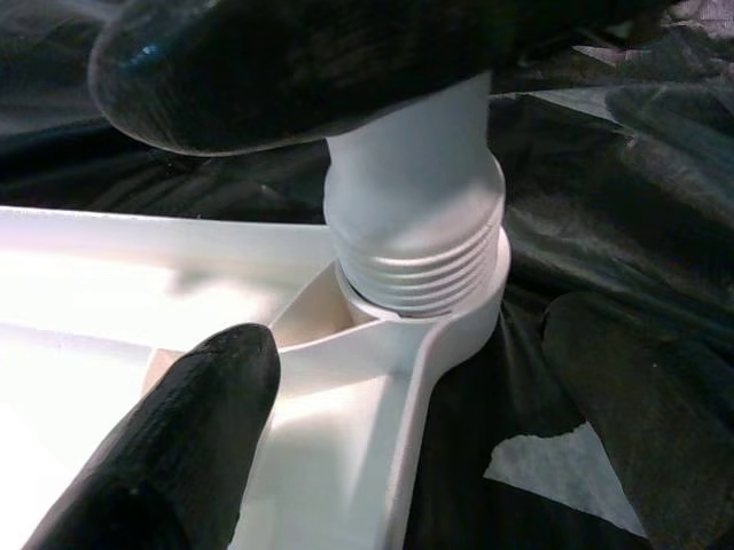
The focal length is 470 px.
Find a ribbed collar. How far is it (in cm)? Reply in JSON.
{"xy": [415, 245], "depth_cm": 10.7}
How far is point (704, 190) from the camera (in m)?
0.17
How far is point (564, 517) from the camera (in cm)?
12.2
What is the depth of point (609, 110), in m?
0.20
